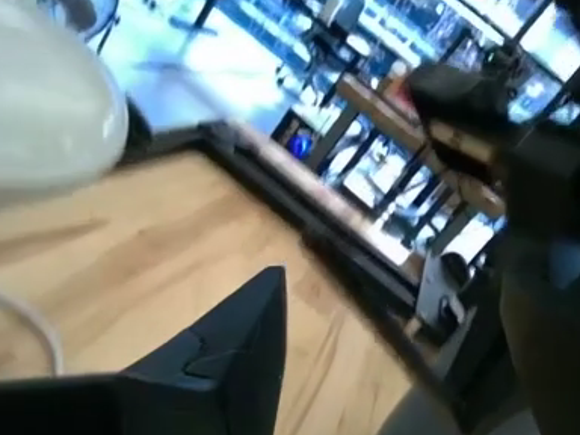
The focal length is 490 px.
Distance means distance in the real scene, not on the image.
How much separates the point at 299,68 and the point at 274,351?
4293 millimetres

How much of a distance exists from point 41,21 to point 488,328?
0.517 feet

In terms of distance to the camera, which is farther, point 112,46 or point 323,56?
point 323,56

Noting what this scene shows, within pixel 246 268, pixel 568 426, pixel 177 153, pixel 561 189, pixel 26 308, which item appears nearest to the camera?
pixel 568 426

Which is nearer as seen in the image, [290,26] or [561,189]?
[561,189]

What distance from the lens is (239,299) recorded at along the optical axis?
0.089 metres

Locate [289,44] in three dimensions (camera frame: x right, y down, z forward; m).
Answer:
(0.006, -1.463, 4.151)

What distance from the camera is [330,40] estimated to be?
4037mm

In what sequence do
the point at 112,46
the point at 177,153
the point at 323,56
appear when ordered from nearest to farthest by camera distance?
1. the point at 177,153
2. the point at 112,46
3. the point at 323,56

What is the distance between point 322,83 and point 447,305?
3796mm

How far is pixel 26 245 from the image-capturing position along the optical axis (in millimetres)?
325

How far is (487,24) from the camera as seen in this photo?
376.2 cm

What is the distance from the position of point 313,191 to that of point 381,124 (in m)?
1.123

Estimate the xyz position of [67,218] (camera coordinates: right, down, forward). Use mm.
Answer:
(-151, 0, 364)

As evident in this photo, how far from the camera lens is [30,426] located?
39 millimetres

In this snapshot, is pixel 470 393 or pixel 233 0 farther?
pixel 233 0

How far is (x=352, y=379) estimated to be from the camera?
398mm

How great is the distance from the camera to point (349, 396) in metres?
0.378

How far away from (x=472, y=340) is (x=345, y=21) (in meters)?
4.215

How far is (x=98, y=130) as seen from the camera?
13.9 cm

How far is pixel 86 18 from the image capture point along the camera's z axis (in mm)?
2424

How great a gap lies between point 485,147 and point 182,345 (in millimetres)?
143

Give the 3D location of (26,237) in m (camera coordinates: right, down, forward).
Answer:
(-0.161, 0.012, 0.330)
